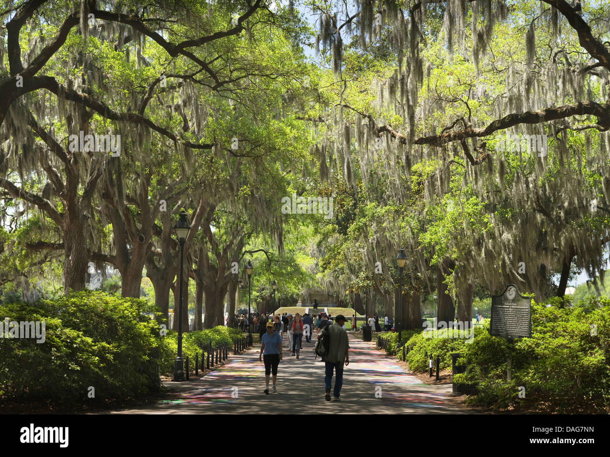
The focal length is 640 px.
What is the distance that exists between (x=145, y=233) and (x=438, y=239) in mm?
10583

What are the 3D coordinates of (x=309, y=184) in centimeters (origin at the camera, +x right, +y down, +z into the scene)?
(21, -210, 3073)

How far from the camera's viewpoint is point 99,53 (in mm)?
19146

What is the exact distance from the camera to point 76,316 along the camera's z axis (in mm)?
13047

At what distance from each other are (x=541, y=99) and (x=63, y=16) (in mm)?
14152

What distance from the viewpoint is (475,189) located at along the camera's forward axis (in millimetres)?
22215

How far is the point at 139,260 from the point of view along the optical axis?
22.9 m

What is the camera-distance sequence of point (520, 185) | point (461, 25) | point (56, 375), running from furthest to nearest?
point (520, 185) → point (461, 25) → point (56, 375)

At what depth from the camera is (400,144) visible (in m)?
21.2

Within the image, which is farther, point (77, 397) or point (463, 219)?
point (463, 219)

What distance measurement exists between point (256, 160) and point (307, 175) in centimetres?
718

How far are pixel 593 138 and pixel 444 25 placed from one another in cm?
897

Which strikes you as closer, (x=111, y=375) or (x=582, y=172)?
(x=111, y=375)

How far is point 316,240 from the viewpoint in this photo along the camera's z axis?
51.0 m

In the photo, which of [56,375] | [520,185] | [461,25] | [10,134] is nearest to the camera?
[56,375]

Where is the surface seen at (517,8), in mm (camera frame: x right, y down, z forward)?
(6069, -6266, 18261)

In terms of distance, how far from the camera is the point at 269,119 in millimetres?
21817

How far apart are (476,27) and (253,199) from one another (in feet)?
39.6

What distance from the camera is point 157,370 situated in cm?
1443

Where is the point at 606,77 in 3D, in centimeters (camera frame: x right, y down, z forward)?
(820, -411, 1743)

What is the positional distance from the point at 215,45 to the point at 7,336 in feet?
35.6

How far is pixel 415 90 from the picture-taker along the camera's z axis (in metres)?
18.1

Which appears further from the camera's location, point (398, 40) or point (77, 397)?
point (398, 40)
